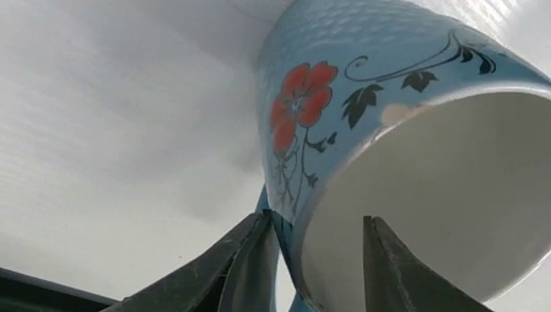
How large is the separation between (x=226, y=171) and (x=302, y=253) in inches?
4.31

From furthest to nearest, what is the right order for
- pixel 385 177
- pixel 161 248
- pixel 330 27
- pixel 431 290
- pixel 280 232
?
pixel 161 248, pixel 385 177, pixel 330 27, pixel 280 232, pixel 431 290

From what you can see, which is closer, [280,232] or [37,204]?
[280,232]

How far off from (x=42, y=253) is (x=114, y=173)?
0.164 ft

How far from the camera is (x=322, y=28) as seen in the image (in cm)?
15.7

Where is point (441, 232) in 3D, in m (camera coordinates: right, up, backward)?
(0.054, -0.025, -0.168)

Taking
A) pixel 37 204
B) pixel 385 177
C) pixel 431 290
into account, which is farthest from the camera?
pixel 37 204

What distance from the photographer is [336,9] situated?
6.50 inches

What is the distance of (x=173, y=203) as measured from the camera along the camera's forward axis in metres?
0.235

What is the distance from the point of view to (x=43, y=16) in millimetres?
180

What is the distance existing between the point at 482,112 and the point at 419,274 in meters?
0.082

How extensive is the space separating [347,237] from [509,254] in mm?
49

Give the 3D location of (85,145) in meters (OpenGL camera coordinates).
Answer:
(-0.071, 0.004, -0.210)

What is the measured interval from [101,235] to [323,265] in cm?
12.5

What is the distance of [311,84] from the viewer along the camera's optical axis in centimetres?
13.8

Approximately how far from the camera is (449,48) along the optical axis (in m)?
0.120

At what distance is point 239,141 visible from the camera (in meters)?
0.225

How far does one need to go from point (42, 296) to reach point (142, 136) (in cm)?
9.2

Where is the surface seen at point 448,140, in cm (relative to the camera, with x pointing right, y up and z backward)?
(5.8, 0.5, -17.3)

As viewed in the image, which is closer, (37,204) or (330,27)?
(330,27)

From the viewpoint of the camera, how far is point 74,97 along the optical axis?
7.79 inches

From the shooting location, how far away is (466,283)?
0.507 feet

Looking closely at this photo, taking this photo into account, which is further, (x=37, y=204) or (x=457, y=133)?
(x=37, y=204)
